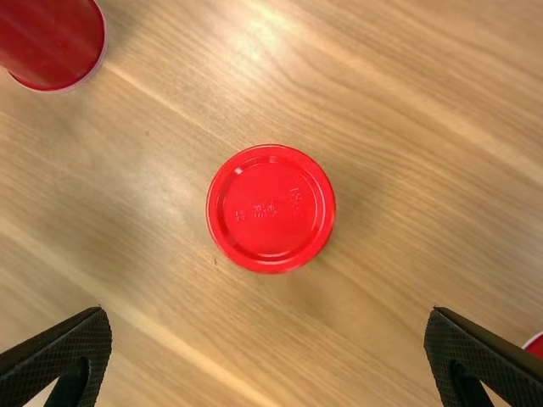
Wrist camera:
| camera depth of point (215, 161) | 27.3 centimetres |
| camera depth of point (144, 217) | 27.4 centimetres |
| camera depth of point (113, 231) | 27.5 centimetres |
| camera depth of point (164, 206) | 27.4 centimetres |
